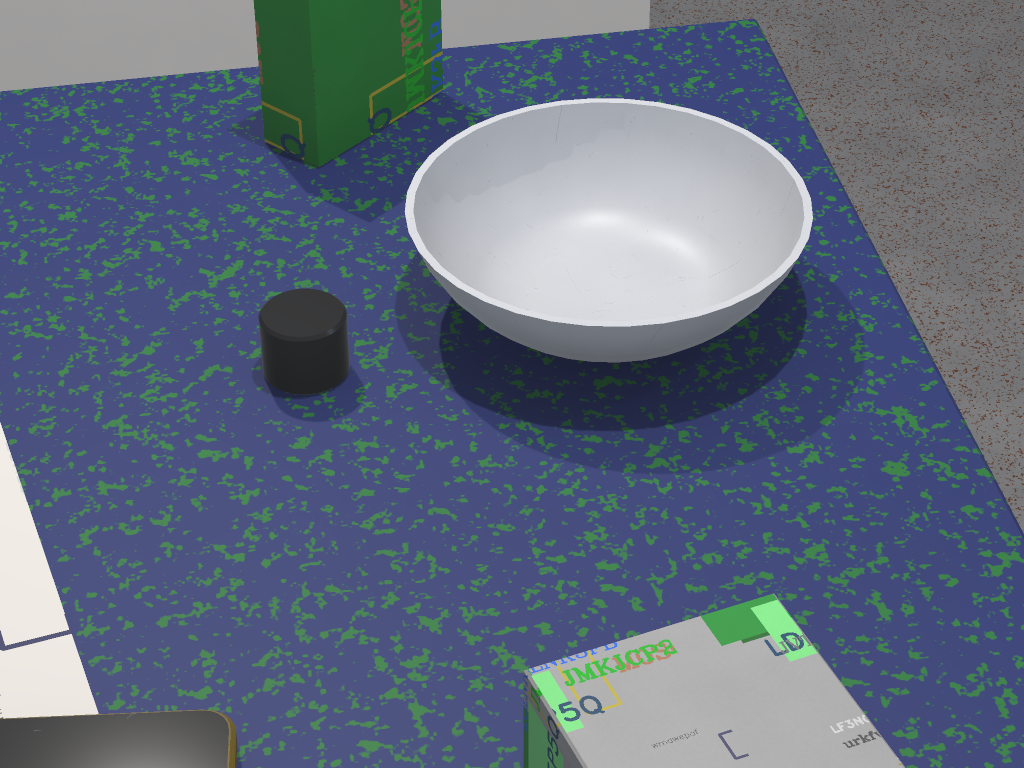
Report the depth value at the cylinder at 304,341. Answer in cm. 84.0 cm
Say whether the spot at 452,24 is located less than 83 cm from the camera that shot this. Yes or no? no
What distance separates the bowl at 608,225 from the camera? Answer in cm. 92.6 cm
